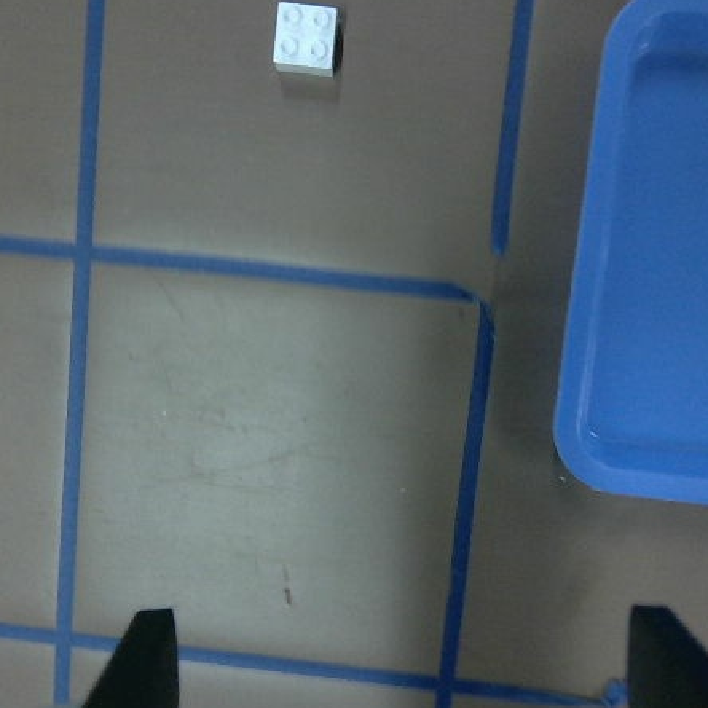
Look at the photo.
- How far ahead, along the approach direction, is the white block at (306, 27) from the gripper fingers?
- 10.6 inches
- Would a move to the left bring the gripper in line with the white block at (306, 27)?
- yes
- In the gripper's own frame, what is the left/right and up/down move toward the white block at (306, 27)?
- left: 1.5 inches, up: 8.1 inches
